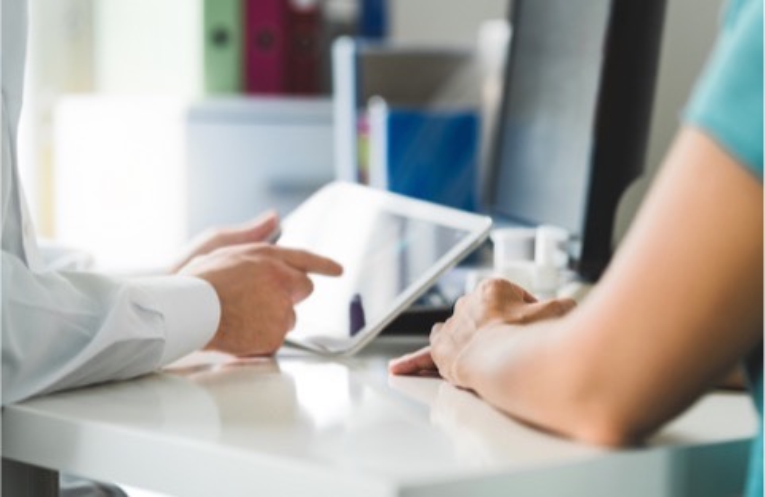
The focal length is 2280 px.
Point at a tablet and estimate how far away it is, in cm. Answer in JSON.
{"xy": [371, 259], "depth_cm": 221.6}
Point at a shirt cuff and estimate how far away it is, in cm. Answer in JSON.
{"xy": [183, 312], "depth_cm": 204.6}
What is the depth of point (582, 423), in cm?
171.3
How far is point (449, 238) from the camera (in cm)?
216.1
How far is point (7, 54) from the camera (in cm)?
192.7
